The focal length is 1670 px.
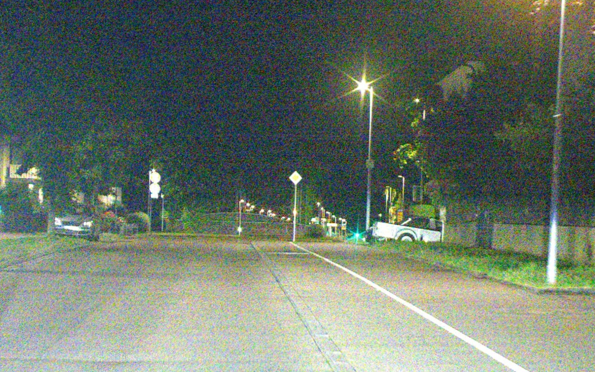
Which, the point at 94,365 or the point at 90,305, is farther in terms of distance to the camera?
the point at 90,305

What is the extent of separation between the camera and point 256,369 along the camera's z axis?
1484 cm

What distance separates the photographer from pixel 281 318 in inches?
824

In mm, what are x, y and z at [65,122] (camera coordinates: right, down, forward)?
(-7577, -2071, 54609)

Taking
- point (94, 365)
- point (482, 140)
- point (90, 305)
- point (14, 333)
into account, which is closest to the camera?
point (94, 365)

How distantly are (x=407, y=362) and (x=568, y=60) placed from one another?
1577 inches

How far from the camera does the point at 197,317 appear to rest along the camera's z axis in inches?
837

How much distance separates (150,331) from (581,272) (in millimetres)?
13687

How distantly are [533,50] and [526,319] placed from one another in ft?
143

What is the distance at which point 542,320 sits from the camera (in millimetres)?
20724

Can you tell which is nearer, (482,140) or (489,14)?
(482,140)

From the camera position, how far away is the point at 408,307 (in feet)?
75.3

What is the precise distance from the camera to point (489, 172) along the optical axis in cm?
4618

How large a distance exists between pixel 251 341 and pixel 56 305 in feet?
20.3

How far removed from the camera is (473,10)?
70.7m

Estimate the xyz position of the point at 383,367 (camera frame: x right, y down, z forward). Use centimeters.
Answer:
(76, 160, 1474)

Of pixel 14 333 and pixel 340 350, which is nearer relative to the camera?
pixel 340 350

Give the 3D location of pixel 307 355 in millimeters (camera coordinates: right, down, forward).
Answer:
(94, 1650, 16336)

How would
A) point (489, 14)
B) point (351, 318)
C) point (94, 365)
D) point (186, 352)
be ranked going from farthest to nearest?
point (489, 14) → point (351, 318) → point (186, 352) → point (94, 365)

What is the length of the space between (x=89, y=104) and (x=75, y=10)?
3.58m

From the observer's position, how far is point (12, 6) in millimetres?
33621

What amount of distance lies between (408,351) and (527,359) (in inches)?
49.7

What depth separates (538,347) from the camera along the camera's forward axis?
16942mm
